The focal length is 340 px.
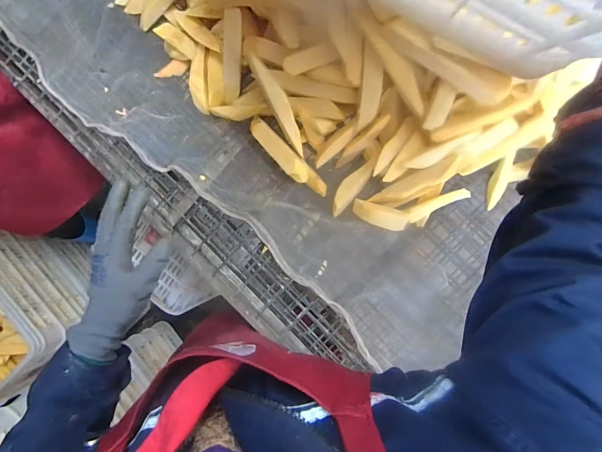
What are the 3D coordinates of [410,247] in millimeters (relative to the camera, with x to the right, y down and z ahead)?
(199, 39, 617)

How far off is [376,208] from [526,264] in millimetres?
278

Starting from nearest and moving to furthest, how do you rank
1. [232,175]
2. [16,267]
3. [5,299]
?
1. [232,175]
2. [5,299]
3. [16,267]

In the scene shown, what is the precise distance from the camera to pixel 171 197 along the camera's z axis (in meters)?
0.659

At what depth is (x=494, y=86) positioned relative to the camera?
0.455 m

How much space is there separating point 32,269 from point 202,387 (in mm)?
1170

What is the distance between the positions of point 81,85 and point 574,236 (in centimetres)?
80.9

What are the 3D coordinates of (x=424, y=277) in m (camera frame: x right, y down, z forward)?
(0.221, 0.092, 0.604)

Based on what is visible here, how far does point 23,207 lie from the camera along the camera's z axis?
2.638 ft

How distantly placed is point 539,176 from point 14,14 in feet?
3.388

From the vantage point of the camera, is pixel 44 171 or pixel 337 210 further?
pixel 44 171

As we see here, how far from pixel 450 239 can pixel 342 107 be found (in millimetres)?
308

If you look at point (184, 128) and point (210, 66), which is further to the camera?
point (184, 128)

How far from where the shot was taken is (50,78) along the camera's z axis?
26.11 inches

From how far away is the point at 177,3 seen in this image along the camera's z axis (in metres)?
0.614

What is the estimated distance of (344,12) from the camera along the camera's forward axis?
0.454 meters

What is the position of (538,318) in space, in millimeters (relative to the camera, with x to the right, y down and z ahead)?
(169, 66, 241)

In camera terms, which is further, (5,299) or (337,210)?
(5,299)

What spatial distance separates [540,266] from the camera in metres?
0.277

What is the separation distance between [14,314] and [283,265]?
835mm

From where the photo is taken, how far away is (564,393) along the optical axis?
20.7 cm

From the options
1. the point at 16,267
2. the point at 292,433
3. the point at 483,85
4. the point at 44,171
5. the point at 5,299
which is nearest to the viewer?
the point at 292,433

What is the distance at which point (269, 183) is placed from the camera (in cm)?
61.6
